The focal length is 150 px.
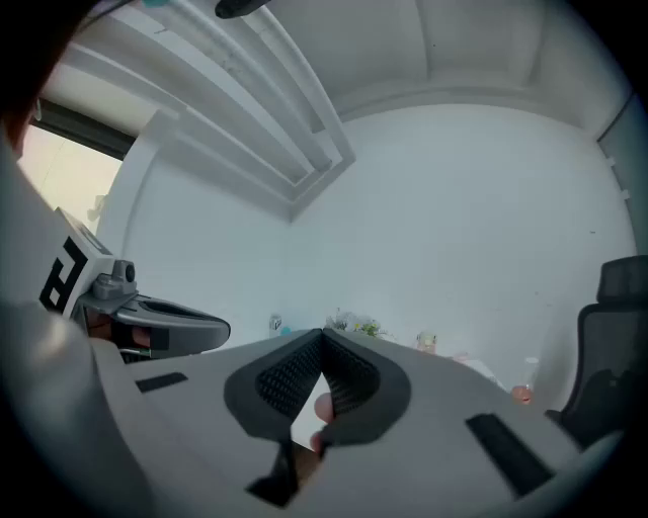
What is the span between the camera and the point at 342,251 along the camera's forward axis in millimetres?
919

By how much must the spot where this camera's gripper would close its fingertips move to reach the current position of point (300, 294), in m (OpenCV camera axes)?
(-0.150, 0.212, 0.901)

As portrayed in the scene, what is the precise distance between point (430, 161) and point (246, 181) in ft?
3.74

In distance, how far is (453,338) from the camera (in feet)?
1.84

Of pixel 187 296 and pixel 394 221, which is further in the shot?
pixel 394 221

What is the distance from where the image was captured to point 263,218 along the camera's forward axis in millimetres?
940

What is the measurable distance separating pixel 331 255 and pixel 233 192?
2.251 ft

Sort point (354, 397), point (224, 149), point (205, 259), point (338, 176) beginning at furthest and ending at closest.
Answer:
point (338, 176) → point (224, 149) → point (205, 259) → point (354, 397)

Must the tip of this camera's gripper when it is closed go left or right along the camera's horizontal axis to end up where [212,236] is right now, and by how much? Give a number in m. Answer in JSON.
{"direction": "left", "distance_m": 0.533}

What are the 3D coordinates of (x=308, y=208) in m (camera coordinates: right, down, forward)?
(-0.112, -0.347, 1.099)

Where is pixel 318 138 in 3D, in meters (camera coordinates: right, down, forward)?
(-0.046, -1.084, 1.201)

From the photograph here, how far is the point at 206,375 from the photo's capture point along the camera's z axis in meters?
0.04

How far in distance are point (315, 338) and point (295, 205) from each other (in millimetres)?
1189

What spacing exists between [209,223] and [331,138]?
846mm

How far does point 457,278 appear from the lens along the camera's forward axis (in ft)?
1.99

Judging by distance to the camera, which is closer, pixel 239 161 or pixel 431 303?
pixel 431 303

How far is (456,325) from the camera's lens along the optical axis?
0.57 meters

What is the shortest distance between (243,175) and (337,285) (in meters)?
0.88

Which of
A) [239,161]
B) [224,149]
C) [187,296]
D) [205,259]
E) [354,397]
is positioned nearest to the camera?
[354,397]

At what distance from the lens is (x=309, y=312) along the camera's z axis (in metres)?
0.95

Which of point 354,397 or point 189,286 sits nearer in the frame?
point 354,397

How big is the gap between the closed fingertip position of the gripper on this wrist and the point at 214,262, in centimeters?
75.2

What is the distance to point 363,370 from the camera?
0.06 m

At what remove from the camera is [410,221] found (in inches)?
29.86

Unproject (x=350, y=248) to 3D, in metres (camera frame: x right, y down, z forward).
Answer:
(0.162, -0.044, 0.897)

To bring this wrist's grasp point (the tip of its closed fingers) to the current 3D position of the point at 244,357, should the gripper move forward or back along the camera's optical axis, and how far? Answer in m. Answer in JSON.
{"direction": "back", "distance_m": 0.048}

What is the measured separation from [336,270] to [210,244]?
0.70 meters
